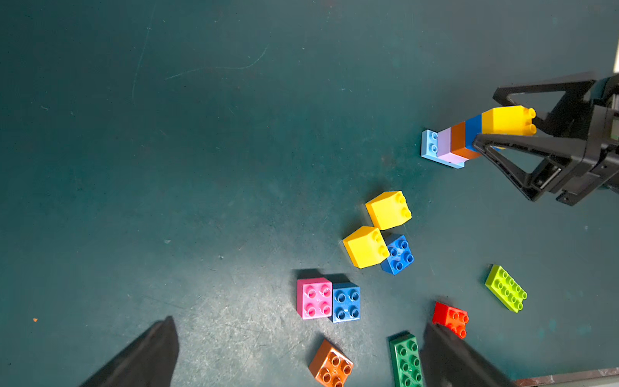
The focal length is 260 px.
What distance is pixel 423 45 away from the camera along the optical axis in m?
0.34

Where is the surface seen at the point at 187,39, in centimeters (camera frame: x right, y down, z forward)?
(-11.6, -13.5, 24.0)

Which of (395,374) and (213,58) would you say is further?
(395,374)

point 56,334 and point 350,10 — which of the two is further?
point 350,10

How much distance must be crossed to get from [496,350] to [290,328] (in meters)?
0.30

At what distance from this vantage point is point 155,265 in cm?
22.2

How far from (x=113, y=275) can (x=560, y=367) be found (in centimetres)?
60.0

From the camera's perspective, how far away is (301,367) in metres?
0.26

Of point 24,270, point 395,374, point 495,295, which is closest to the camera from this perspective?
point 24,270

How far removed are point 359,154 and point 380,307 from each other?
6.47 inches

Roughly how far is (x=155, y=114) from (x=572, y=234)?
0.60 meters

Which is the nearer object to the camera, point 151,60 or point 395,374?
point 151,60

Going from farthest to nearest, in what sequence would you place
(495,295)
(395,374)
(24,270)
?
(495,295) → (395,374) → (24,270)

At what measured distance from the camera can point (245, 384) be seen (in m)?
0.24

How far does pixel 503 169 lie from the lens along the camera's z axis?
25.9 cm

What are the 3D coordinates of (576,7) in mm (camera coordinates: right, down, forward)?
(457, -298, 461)

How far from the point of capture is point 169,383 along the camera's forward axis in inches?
3.44

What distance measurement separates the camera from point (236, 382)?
9.47 inches

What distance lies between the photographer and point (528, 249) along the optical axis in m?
0.39

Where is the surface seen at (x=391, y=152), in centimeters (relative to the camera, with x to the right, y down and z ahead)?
(9.7, -4.6, 31.3)

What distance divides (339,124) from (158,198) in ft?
0.64

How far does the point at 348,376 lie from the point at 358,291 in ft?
0.30

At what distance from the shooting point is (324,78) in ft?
0.94
